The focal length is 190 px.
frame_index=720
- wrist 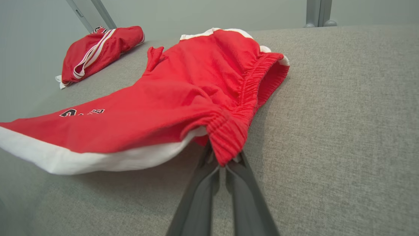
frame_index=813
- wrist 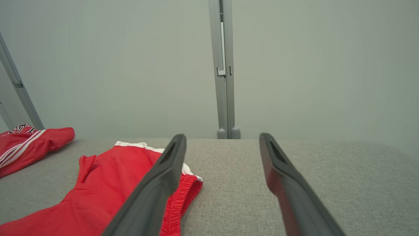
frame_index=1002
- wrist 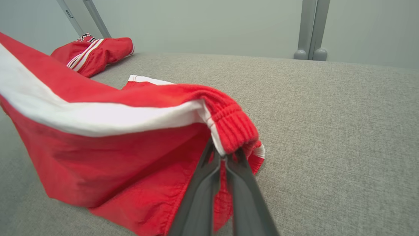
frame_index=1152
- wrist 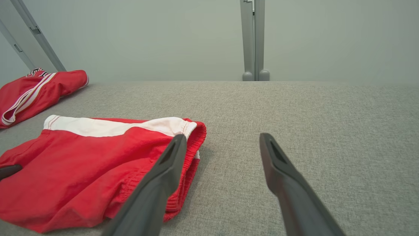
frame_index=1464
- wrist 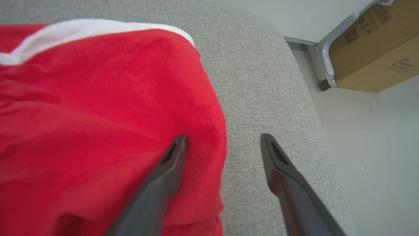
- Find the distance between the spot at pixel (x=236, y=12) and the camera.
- 23.8 cm or so.
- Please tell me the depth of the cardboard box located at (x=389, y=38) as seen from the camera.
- It's about 59.1 cm away.
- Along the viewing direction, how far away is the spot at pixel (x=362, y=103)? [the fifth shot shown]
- Maybe 81.1 cm.
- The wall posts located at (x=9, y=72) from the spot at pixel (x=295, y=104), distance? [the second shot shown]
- Somewhere around 119.7 cm.
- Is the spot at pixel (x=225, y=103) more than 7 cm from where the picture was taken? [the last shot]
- yes
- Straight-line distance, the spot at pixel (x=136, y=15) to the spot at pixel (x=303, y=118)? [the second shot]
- I get 70.4 cm.
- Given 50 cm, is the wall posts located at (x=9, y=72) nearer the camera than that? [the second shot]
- no
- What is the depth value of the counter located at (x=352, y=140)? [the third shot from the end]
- The depth is 17.4 cm.
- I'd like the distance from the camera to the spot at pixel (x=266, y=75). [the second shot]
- It's about 66.2 cm away.
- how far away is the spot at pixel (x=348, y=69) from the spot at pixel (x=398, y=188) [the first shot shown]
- Close to 13.6 cm.
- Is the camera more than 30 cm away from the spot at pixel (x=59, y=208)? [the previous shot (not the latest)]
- no
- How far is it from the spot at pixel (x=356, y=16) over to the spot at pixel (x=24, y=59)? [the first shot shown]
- Estimated: 109.0 cm.
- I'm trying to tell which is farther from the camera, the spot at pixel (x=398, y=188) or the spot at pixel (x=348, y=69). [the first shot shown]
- That's the spot at pixel (x=348, y=69).
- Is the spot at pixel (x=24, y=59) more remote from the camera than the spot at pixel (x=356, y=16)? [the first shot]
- yes
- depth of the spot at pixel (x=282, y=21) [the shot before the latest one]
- I'd say 54.6 cm.
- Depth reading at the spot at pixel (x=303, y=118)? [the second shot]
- Around 70.3 cm.
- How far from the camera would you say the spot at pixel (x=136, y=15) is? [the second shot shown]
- Approximately 64.3 cm.
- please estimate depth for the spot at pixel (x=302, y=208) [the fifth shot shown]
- It's 6.4 cm away.
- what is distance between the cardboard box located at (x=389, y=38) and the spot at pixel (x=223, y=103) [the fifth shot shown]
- Roughly 77.7 cm.
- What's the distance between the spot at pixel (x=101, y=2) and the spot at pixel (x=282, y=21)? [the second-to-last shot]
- Roughly 61.1 cm in a straight line.
